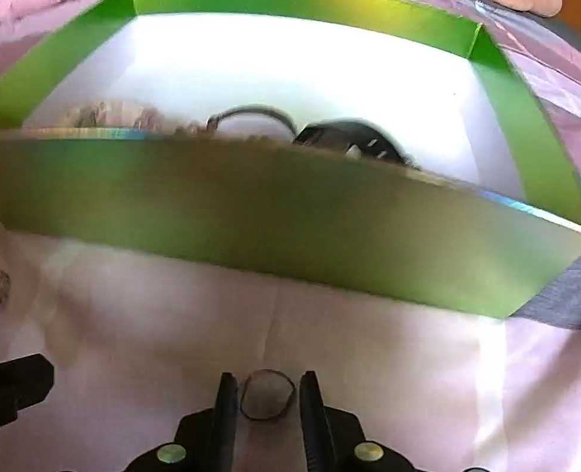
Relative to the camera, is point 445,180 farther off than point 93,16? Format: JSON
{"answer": false}

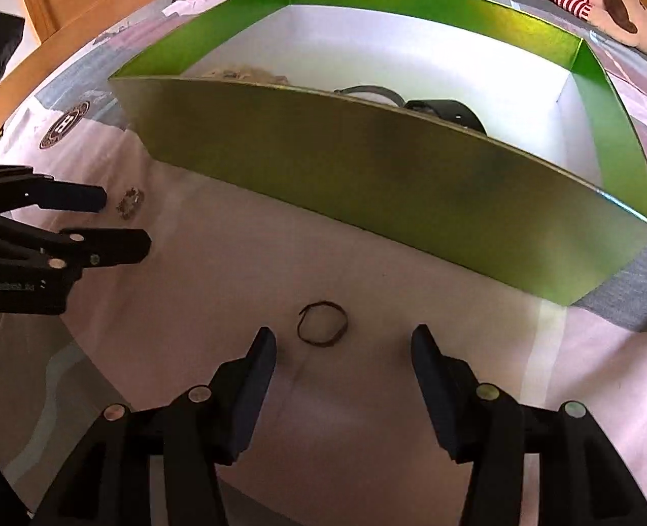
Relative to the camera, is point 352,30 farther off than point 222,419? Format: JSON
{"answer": true}

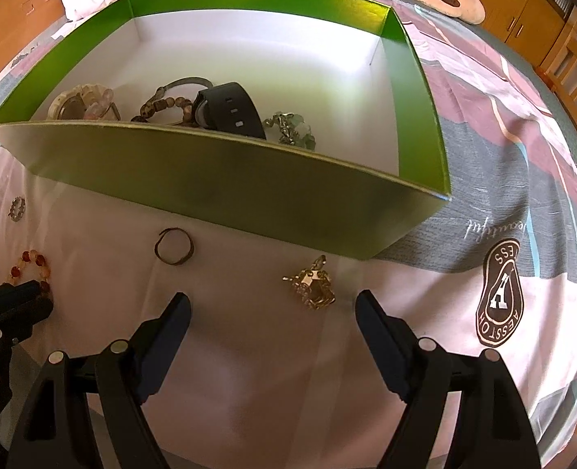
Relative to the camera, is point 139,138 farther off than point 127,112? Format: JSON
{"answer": false}

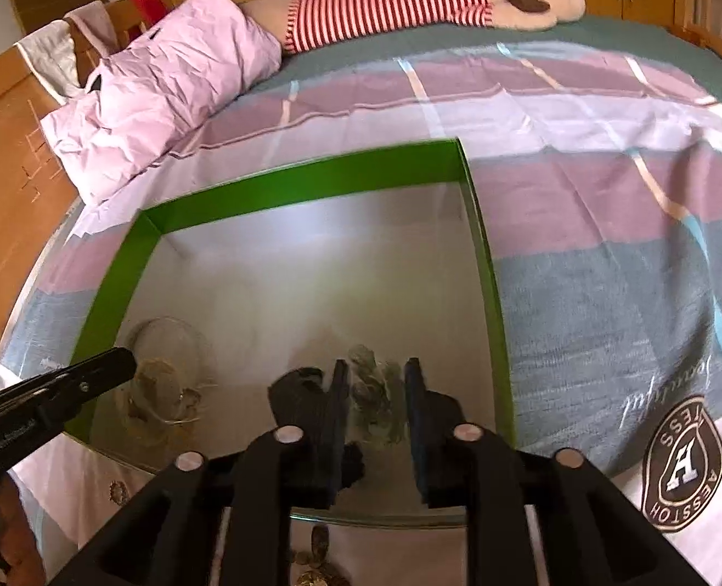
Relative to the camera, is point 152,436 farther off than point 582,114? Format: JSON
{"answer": false}

